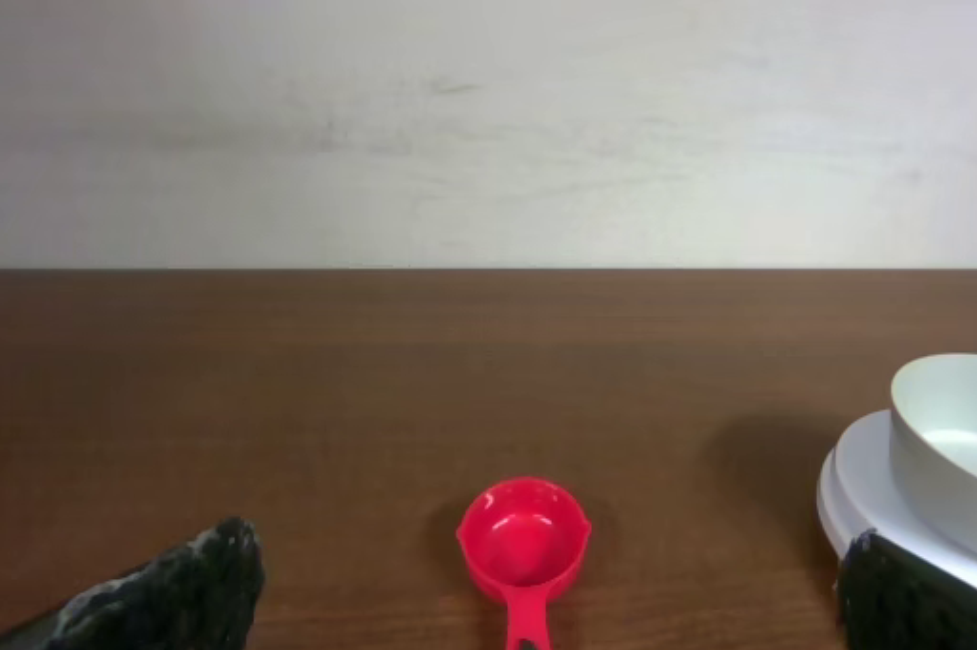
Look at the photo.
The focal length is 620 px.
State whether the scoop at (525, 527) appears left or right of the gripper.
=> My answer: left.
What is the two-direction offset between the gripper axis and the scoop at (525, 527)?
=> It's 0.018m left and 0.145m down.
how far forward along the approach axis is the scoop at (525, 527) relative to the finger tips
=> I'd say 0.166m.
